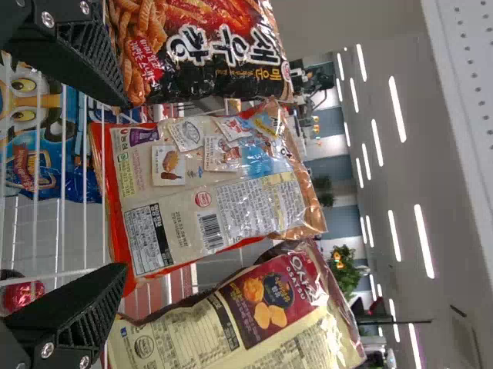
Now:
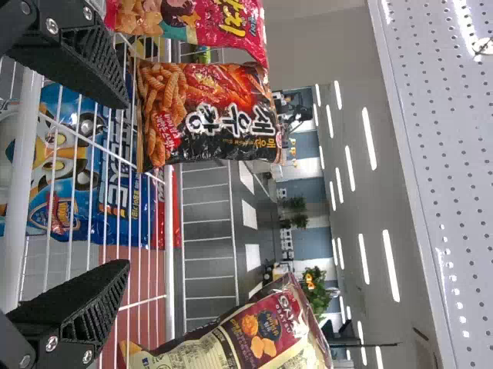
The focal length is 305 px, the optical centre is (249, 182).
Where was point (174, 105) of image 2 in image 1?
[151, 28]
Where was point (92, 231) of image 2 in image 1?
[68, 188]
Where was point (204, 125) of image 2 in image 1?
[190, 52]
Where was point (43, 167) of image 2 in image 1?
[12, 117]
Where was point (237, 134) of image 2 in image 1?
[232, 63]
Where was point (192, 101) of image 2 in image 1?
[174, 22]
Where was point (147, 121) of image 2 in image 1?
[122, 52]
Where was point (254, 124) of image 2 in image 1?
[253, 50]
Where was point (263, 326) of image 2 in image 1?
[271, 291]
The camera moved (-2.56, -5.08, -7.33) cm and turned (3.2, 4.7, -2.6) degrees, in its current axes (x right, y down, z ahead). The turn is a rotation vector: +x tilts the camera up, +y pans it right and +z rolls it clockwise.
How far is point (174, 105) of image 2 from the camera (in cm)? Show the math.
Same point in image 1: (151, 28)
Lens distortion: small
Corrected for the turn = (151, 28) rotated by (-3.2, -4.7, 2.6) degrees = (132, 40)
Parallax in y = 40 - 105 = -65 px
Pixels from centre = 40 - 182 = -142 px
Depth = (focal length * move down - pixels from centre * move ahead) / parallax = (305 * (-5.08) - (-142) * (-7.33)) / (-65) = (-1549.4 - 1040.86) / (-65) = -2590.26 / (-65) = 39.9 cm
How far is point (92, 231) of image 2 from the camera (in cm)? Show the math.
Same point in image 1: (68, 188)
Lens distortion: small
Corrected for the turn = (68, 188) rotated by (-3.2, -4.7, 2.6) degrees = (31, 197)
Parallax in x = 31 - 92 = -61 px
Pixels from centre = 31 - 249 = -218 px
Depth = (focal length * move right - pixels from centre * move ahead) / parallax = (305 * (-2.56) - (-218) * (-7.33)) / (-61) = (-780.8 - 1597.94) / (-61) = -2378.74 / (-61) = 39.0 cm
